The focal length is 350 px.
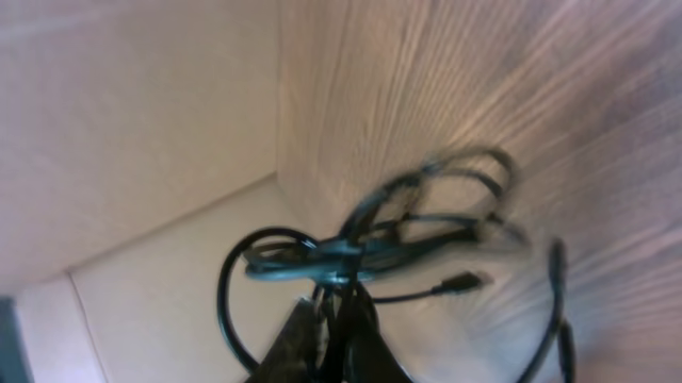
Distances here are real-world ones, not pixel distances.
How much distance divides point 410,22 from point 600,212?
0.826 ft

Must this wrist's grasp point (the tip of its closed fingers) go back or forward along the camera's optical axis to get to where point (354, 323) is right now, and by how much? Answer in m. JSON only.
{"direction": "back", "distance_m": 0.017}

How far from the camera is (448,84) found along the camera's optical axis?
1.169ft

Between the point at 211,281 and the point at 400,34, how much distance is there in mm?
912

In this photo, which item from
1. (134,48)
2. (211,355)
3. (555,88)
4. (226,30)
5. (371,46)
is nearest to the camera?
(555,88)

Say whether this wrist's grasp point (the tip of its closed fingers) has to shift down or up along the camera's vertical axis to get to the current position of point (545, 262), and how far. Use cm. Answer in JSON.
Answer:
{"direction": "down", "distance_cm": 4.2}

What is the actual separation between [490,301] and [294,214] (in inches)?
30.24

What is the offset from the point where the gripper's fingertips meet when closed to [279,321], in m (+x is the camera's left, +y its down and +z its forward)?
(0.172, 0.356, 0.922)

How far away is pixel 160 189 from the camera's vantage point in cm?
83.8

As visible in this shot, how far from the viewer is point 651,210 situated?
0.253m

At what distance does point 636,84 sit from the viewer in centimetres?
22.5

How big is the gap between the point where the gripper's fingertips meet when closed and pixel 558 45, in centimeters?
26.7

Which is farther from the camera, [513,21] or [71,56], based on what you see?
[71,56]

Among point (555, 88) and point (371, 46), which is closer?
point (555, 88)

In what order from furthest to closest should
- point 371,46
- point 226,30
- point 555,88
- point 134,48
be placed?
point 226,30 → point 134,48 → point 371,46 → point 555,88

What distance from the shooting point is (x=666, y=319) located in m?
0.283

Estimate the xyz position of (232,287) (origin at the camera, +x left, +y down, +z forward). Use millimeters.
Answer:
(316, 296, 1037)

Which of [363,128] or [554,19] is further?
[363,128]

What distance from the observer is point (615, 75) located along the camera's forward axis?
0.232 meters

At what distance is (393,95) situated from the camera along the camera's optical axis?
1.444 feet

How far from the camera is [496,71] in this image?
0.305 meters

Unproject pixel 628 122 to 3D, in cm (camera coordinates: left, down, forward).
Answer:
(-20.2, -4.7, 23.9)

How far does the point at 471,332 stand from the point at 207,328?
748 mm

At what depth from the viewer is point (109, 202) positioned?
2.499 ft

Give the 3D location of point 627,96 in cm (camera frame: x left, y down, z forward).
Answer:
(-19.6, -6.3, 23.2)

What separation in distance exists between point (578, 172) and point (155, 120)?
0.654 m

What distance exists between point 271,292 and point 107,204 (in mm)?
504
